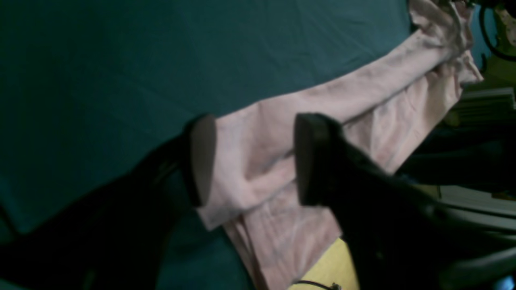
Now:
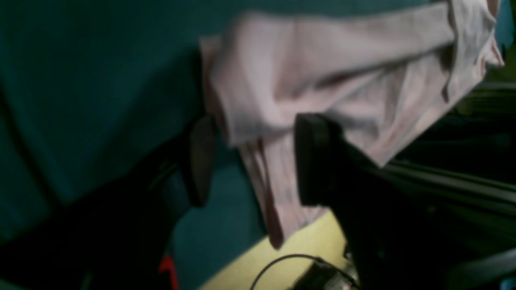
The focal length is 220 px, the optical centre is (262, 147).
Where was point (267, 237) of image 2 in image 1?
out of view
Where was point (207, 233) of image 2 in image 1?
out of view
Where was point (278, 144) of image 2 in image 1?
[258, 212]
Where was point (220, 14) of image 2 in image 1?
[192, 116]
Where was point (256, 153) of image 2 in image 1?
[238, 224]
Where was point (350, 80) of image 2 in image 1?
hidden
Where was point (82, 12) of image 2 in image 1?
[75, 146]
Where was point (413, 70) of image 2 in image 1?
[381, 112]
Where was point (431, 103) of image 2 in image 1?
[405, 137]
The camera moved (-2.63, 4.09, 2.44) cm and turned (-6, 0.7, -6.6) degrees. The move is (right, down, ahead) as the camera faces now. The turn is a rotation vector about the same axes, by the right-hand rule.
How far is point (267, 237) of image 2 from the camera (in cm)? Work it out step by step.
Match in image 1: out of view, so can't triangulate
Depth: about 20.6 cm
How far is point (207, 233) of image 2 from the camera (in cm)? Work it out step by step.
Match in image 1: out of view, so can't triangulate
Depth: about 16.8 cm
